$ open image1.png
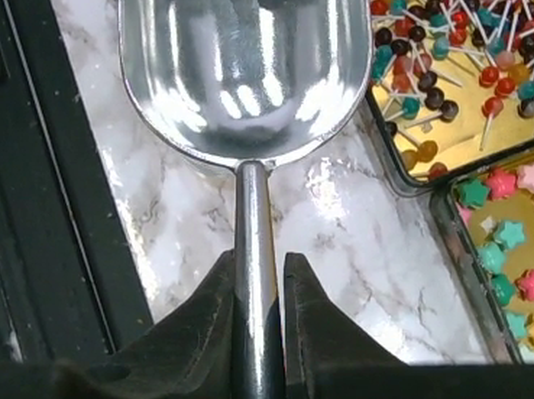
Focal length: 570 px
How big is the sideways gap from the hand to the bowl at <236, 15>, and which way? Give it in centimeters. 0.7 to the left
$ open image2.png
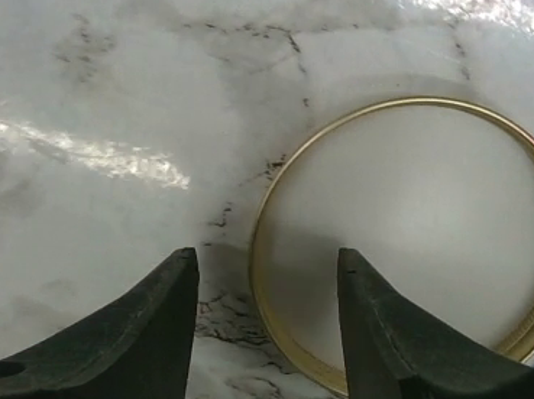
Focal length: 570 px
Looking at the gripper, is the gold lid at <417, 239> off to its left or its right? right
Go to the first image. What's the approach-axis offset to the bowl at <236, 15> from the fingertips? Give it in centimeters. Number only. 4.0
